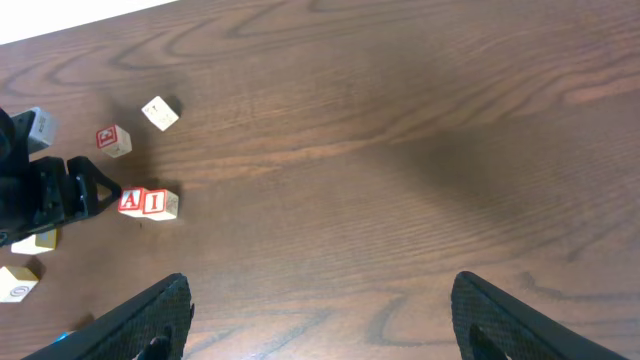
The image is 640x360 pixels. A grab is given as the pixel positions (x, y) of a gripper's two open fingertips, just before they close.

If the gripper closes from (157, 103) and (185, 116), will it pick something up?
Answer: Yes

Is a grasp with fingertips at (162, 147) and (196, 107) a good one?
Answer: No

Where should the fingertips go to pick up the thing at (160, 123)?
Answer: [[144, 135], [178, 96]]

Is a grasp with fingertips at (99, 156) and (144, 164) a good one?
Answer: No

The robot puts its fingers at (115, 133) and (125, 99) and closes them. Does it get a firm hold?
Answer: No

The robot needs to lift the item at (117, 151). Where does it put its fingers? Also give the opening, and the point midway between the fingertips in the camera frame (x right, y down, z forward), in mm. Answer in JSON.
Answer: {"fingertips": [[116, 164], [129, 126]], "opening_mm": 58, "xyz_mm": [-274, -47, 455]}

